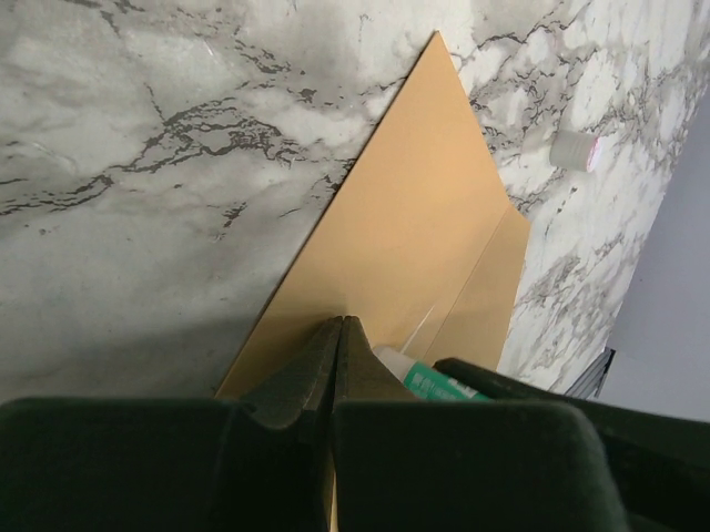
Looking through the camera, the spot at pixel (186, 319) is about 11.0 cm away.
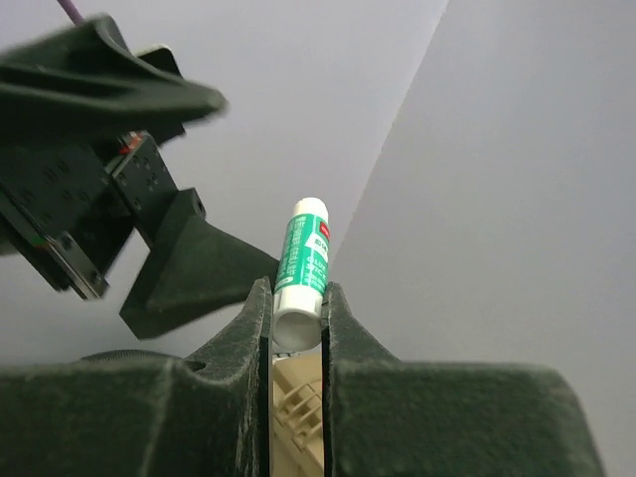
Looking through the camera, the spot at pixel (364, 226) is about 84.4 cm away.
